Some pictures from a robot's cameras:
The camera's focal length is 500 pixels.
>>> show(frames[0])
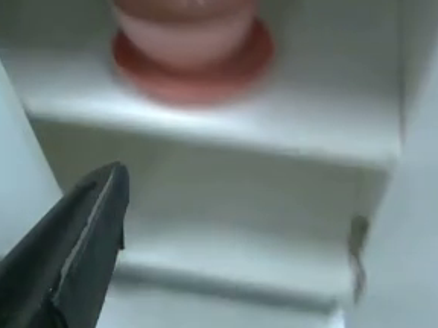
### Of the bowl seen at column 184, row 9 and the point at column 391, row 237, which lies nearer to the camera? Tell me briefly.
the point at column 391, row 237

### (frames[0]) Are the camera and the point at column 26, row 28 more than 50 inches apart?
no

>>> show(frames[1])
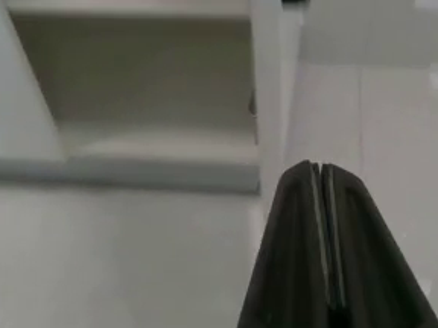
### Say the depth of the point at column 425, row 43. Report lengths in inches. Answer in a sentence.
Its depth is about 51.5 inches.

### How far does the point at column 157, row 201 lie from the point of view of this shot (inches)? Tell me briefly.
Roughly 40.3 inches.

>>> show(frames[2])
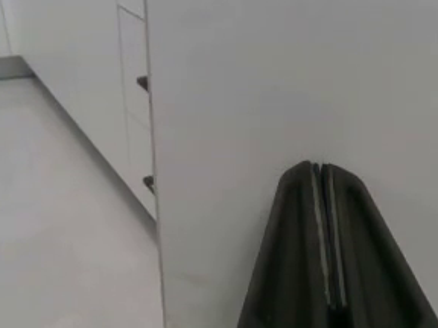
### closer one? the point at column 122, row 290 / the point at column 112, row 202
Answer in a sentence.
It's the point at column 122, row 290.

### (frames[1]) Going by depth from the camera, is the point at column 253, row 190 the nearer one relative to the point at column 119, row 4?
no

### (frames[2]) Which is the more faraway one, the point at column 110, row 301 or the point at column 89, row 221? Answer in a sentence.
The point at column 89, row 221 sits farther back.

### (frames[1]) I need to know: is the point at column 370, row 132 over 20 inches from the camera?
yes

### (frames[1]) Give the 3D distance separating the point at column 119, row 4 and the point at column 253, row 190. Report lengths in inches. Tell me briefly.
Estimated: 17.0 inches.

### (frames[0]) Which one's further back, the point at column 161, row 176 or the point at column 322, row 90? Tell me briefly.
Looks like the point at column 161, row 176.

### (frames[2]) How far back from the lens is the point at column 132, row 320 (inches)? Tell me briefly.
About 42.0 inches.

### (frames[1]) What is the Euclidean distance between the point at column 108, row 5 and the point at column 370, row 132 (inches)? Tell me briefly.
Straight line: 24.7 inches.

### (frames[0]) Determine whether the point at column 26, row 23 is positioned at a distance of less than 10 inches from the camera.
no

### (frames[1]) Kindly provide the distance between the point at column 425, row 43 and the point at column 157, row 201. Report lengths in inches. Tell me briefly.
Just about 33.3 inches.

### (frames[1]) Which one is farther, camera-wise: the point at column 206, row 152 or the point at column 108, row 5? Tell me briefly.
The point at column 206, row 152, by depth.

